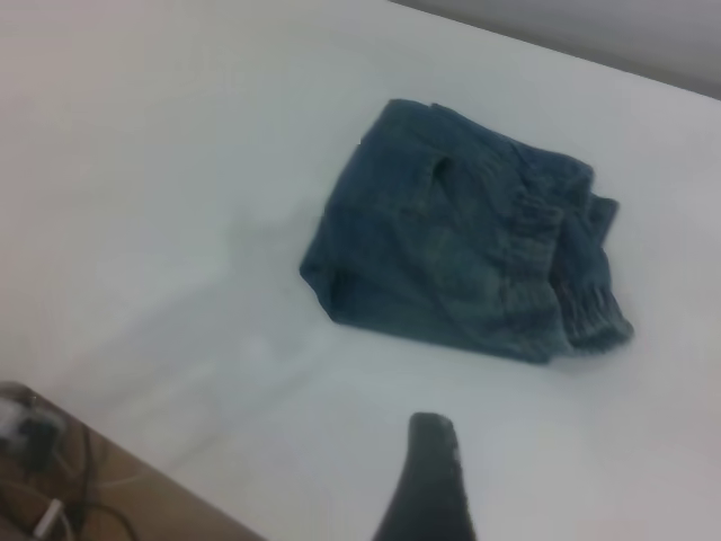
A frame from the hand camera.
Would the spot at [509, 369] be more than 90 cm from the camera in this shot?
No
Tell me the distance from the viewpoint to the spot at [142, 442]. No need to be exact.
I'd say 64 cm.
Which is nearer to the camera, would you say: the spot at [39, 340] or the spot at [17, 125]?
The spot at [39, 340] is closer.
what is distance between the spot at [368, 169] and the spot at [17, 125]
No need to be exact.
~46 cm
